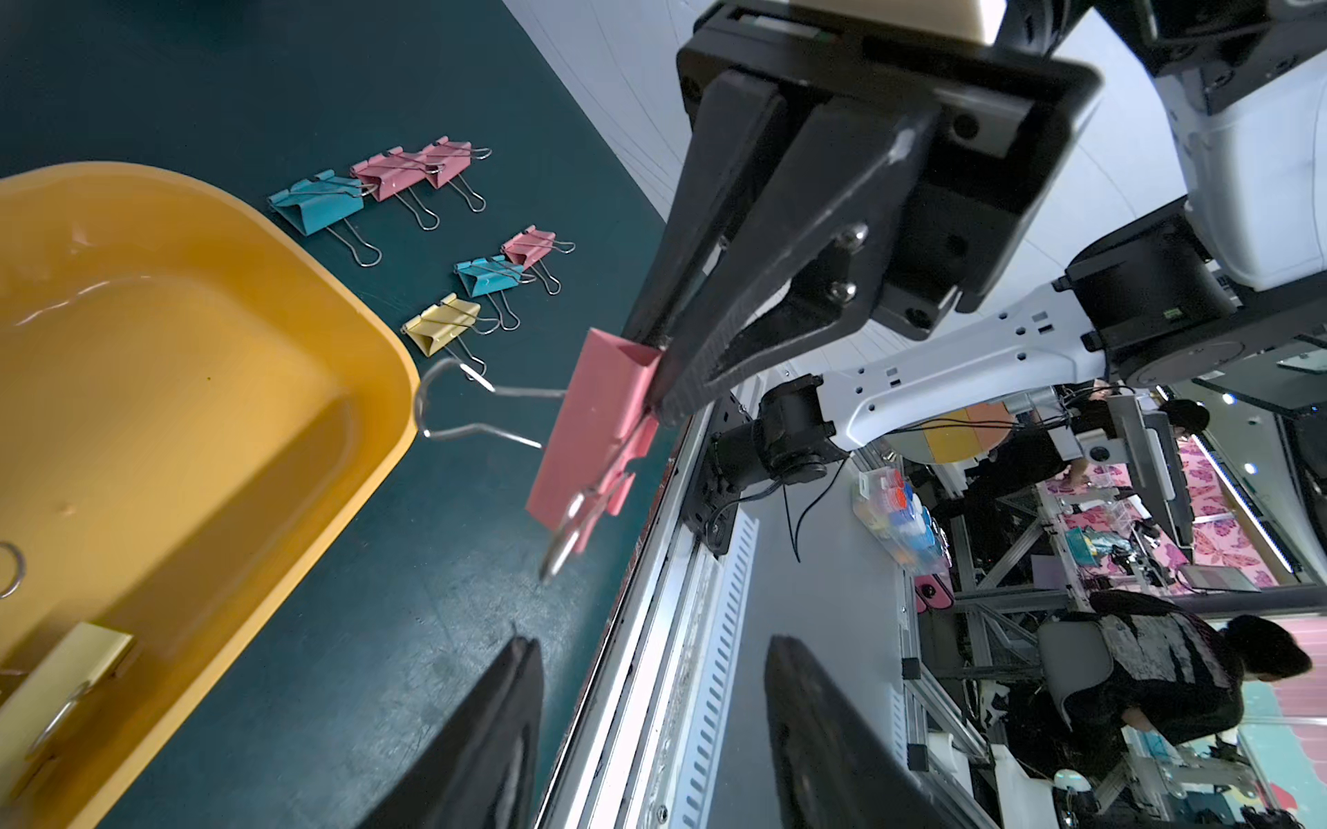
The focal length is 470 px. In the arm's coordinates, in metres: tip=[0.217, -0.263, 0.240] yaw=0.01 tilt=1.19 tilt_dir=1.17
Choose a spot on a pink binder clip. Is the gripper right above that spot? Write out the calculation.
Pink binder clip: pixel (595, 424)
Going straight down, the gripper lands at: (336, 692)
Offset right in the picture: about -0.020 m, ignoring height (the point only appears right of the landing spot because of the viewpoint)
Offset up in the picture: about 0.046 m
Picture right, in the arm's axes = (cos(yaw), sin(yaw)) = (cos(0.01), sin(0.01)) = (1.000, 0.010)
Picture up, in the arm's axes = (-sin(yaw), cos(yaw)) = (-0.010, 1.000)
Move = offset right * picture right + offset up * picture up = -0.020 * (1.000, 0.010) + 0.046 * (-0.010, 1.000) = (-0.020, 0.046) m
New position = tip + move = (0.217, -0.263) + (-0.020, 0.046) = (0.197, -0.217) m
Distance to move = sqrt((-0.020)^2 + 0.046^2) = 0.050 m
Lined up (within 0.02 m)? 0.050 >= 0.02, so no
